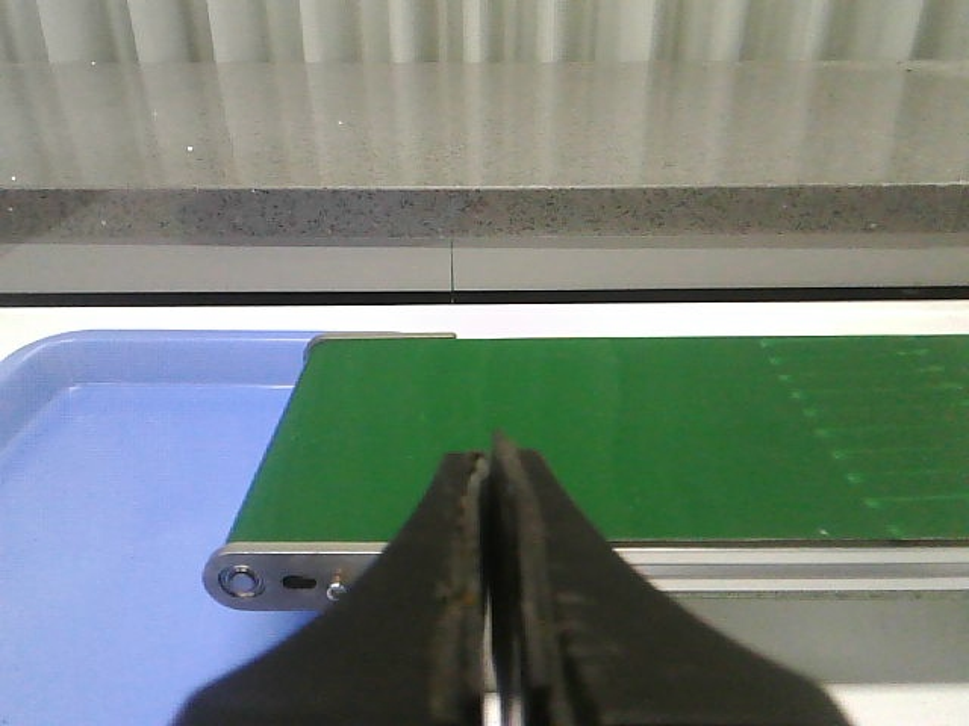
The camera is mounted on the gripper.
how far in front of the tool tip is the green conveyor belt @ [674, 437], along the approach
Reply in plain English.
Projected onto the approach axis, the distance from the fingertips to the green conveyor belt @ [674, 437] comes to 176 millimeters.
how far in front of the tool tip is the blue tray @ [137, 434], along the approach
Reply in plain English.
Projected onto the approach axis, the distance from the fingertips to the blue tray @ [137, 434] comes to 285 millimeters.
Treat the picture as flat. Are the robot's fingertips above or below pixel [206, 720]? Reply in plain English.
In the picture, the robot's fingertips are above pixel [206, 720].
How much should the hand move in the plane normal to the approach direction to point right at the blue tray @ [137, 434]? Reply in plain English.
To line the gripper up with the blue tray @ [137, 434] in its own frame, it should move 193 millimeters left and 132 millimeters down.
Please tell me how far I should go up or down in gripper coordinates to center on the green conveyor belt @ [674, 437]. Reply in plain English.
The TCP, moving up or down in the gripper frame to center on the green conveyor belt @ [674, 437], needs to go 77 millimeters down.
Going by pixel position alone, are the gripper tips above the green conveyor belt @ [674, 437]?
No.
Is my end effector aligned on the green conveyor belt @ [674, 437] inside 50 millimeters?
No.
